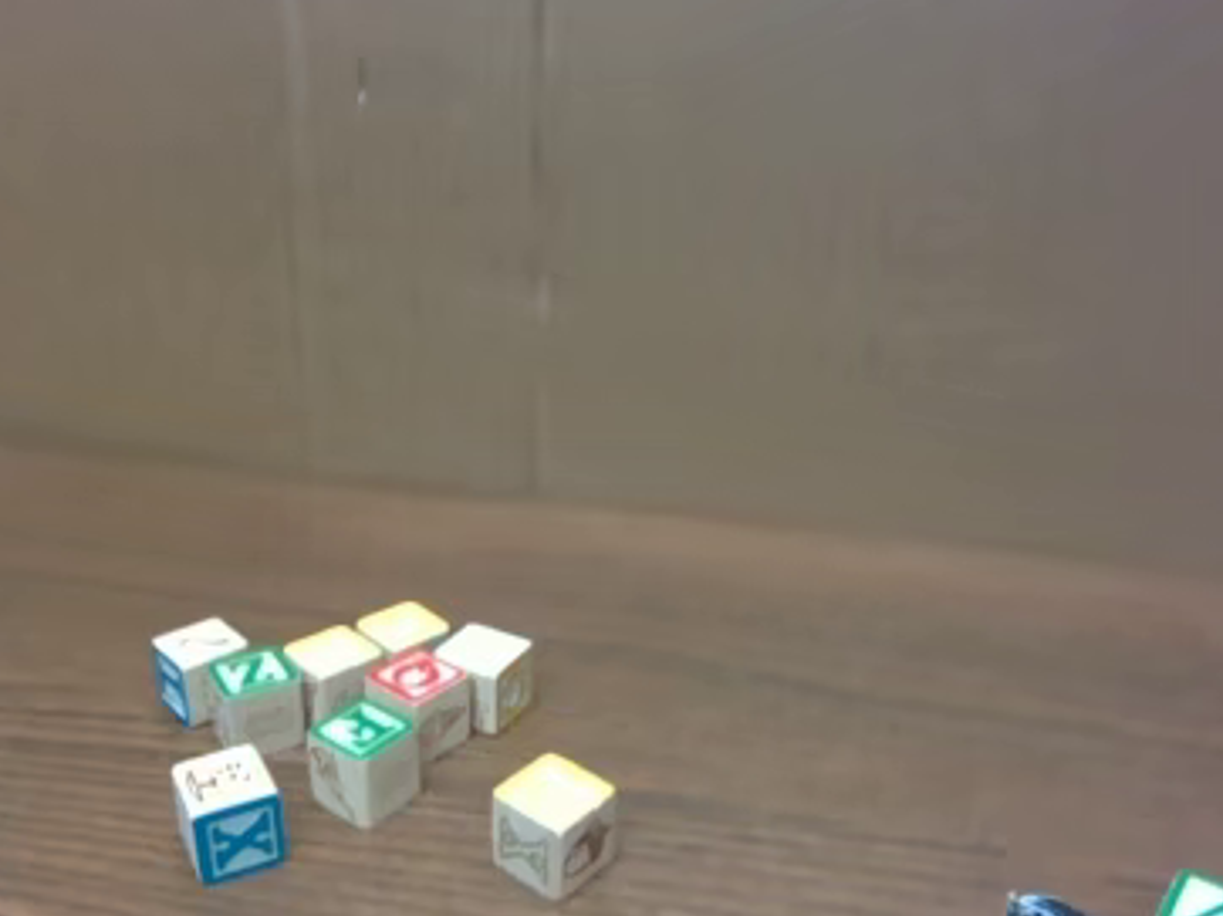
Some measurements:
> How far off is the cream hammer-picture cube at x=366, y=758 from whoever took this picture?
377 mm
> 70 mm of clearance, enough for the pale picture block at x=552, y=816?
yep
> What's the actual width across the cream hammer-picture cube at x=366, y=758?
42 mm
